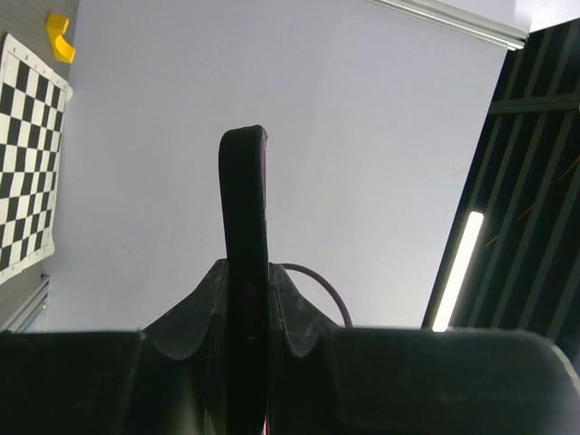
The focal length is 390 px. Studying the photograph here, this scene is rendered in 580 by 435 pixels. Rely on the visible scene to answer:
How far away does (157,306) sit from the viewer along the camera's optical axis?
0.87m

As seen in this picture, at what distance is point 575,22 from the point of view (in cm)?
216.7

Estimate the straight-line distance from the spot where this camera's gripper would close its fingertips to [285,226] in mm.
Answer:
758

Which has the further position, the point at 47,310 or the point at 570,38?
the point at 570,38

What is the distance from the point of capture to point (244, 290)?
0.11 metres

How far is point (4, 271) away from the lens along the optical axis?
543mm

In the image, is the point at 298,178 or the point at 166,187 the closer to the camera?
the point at 166,187

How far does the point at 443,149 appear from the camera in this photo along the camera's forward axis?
38.03 inches

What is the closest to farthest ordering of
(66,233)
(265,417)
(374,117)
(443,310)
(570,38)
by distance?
(265,417) → (66,233) → (374,117) → (570,38) → (443,310)

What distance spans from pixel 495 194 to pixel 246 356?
2.64m

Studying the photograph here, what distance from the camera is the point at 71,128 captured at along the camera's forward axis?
2.443ft

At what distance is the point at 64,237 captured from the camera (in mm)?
786

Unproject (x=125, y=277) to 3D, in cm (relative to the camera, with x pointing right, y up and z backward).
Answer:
(-36.7, -13.4, -83.7)

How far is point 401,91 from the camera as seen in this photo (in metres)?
0.91

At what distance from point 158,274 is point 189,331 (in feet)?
2.73

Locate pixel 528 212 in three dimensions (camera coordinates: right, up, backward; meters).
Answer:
(1.320, 0.028, -2.296)

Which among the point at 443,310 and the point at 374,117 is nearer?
the point at 374,117

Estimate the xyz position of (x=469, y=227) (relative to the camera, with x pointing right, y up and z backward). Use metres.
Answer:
(1.128, -0.066, -2.581)

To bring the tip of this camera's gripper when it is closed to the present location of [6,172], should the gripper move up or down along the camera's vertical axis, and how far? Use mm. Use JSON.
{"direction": "up", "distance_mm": 80}

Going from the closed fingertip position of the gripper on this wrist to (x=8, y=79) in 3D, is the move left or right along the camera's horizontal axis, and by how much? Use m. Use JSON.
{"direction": "left", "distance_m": 0.335}

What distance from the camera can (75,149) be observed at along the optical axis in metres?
0.76

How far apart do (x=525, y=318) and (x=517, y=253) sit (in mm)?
350

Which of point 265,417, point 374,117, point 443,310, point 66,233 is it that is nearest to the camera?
point 265,417

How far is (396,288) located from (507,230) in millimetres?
1600

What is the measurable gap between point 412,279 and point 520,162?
5.870 ft

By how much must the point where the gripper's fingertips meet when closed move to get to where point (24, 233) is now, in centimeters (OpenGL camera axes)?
(-41.8, -0.7, -45.0)

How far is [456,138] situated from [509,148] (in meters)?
1.70
